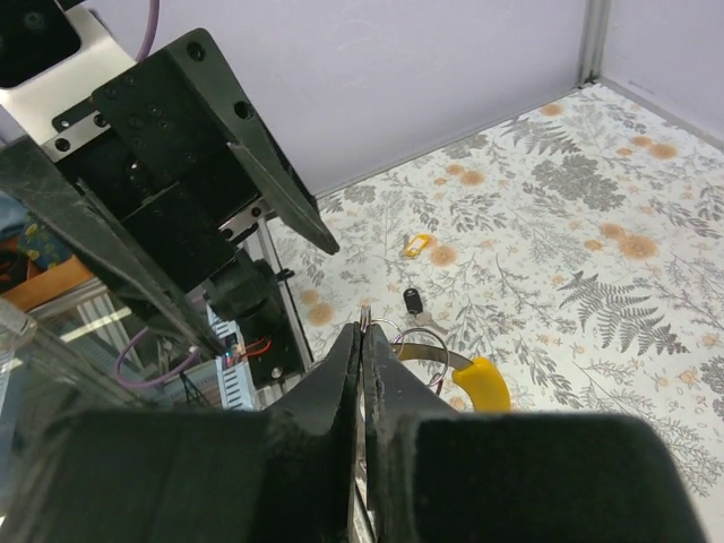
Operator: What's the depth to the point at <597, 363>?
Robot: ~51.2 cm
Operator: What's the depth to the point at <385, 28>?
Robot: ~71.8 cm
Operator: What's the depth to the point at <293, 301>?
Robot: ~67.3 cm
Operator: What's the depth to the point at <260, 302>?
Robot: ~58.0 cm
